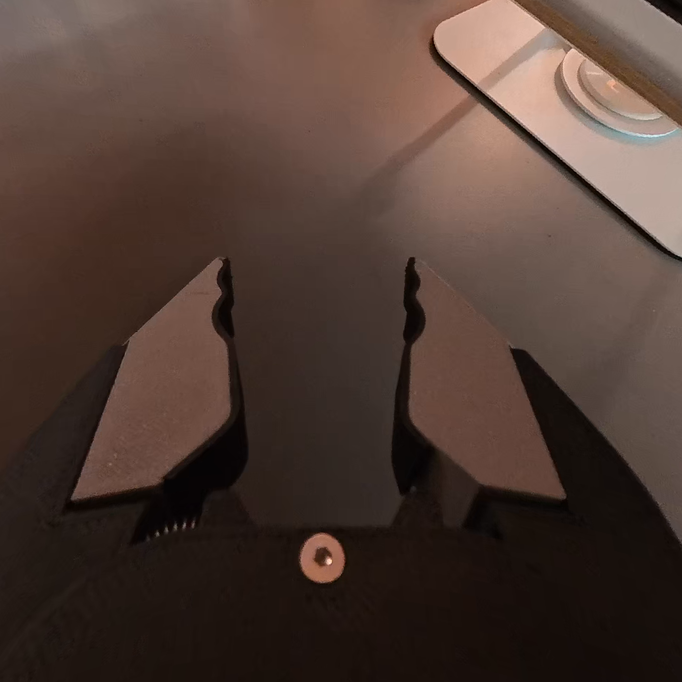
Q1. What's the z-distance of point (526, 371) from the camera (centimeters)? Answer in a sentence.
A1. It's roughly 8.9cm from the lens.

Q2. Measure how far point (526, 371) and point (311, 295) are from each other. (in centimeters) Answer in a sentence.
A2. My estimate is 10.6cm.

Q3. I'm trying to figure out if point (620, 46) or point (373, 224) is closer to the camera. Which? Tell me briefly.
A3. Point (620, 46), I think.

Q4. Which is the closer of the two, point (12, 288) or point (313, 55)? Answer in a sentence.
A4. Point (12, 288) is nearer the lens.

